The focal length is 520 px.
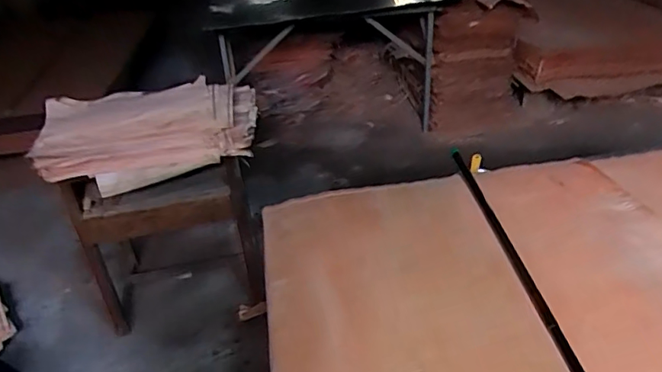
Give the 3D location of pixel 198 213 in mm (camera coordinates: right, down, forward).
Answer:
(-463, 95, 1816)

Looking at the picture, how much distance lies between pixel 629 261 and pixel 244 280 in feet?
5.27

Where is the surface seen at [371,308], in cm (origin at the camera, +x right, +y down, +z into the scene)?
(7.3, 22.5, 95.2)

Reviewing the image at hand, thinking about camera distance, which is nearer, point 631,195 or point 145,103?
point 631,195

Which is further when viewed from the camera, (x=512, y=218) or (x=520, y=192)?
(x=520, y=192)

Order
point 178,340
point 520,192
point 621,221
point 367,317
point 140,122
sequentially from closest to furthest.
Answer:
point 367,317, point 621,221, point 520,192, point 140,122, point 178,340

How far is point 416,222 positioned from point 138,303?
1492 mm

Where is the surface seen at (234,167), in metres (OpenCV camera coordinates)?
(-0.348, -0.067, 1.871)

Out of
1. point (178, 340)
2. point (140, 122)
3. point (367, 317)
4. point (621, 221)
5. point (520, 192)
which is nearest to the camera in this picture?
point (367, 317)

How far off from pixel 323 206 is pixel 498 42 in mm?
1963

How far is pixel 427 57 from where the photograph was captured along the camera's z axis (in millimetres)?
2821

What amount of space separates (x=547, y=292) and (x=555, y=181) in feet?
1.26

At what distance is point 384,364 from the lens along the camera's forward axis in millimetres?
829

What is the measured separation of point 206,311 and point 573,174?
1453 millimetres

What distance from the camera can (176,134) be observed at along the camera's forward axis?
163.7 cm

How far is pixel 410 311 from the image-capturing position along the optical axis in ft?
3.04

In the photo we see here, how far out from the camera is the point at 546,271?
94.7 centimetres

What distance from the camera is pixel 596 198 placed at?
112.4 cm

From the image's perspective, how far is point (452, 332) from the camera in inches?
34.12

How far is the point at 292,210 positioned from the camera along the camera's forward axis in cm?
117.9

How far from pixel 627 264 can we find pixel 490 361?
37.4cm

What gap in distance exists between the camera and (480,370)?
786mm
